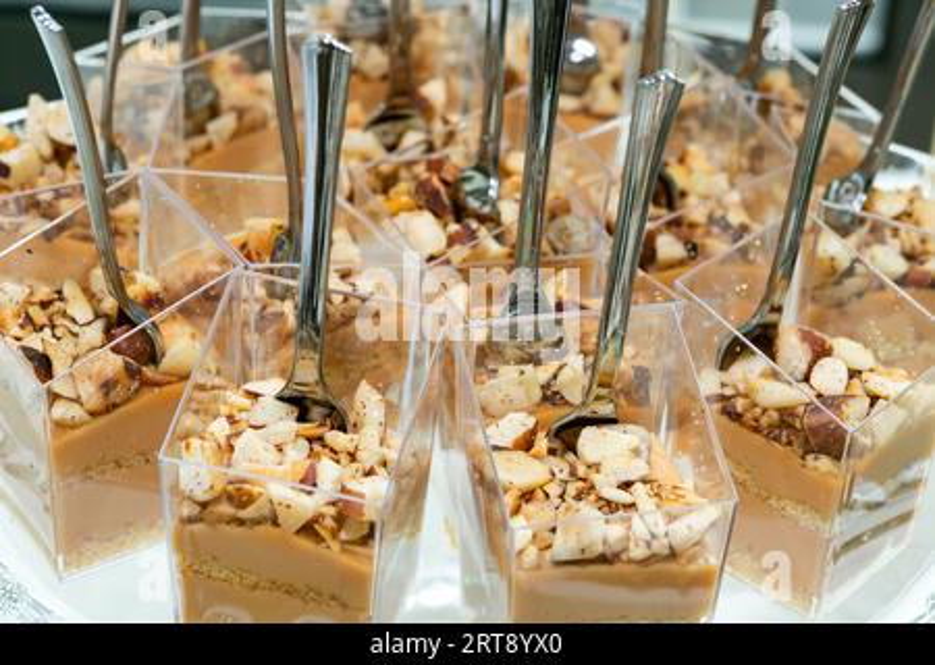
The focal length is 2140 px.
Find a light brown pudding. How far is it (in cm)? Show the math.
Location: (279, 508)
Endpoints: (244, 620), (360, 383)
Span in pixels = sqrt((360 - 244)^2 + (620 - 383)^2) = 264 px
Actual span: about 5.0 cm
Distance = focal length * actual span / span in pixels = 2140 * 5.0 / 264 = 40.5 cm
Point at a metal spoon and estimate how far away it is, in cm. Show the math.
Location: (318, 223)
Endpoints: (310, 418), (327, 36)
Span in pixels = sqrt((327 - 310)^2 + (418 - 36)^2) = 382 px
Actual span: about 7.4 cm
Distance = focal length * actual span / span in pixels = 2140 * 7.4 / 382 = 41.5 cm
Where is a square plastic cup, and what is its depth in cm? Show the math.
Location: (269, 533)
Endpoints: (256, 620), (335, 291)
Span in pixels = sqrt((335 - 256)^2 + (620 - 291)^2) = 338 px
Actual span: about 6.4 cm
Distance = focal length * actual span / span in pixels = 2140 * 6.4 / 338 = 40.5 cm
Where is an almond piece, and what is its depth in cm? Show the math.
Location: (830, 427)
Endpoints: (805, 451), (867, 397)
Span in pixels = sqrt((867 - 805)^2 + (451 - 397)^2) = 82 px
Actual span: about 1.6 cm
Distance = focal length * actual span / span in pixels = 2140 * 1.6 / 82 = 41.8 cm
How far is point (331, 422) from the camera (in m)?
0.433
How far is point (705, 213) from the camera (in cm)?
50.7
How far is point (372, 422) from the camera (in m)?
0.431
